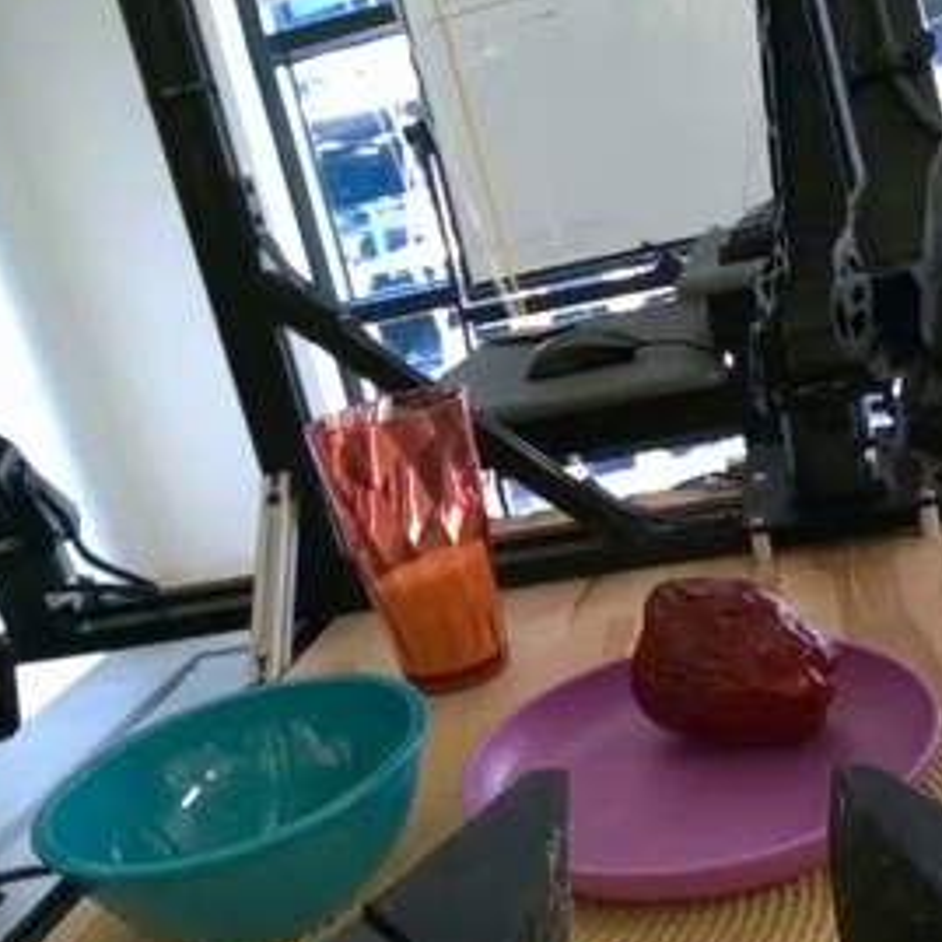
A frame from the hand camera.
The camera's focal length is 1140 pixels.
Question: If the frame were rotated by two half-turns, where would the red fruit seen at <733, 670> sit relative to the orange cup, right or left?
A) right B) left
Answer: A

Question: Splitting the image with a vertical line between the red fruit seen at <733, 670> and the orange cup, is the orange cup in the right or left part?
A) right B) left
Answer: B

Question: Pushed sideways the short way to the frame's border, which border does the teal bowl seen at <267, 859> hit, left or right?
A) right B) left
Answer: B

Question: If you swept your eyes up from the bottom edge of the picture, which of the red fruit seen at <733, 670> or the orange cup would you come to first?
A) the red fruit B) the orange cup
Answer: A

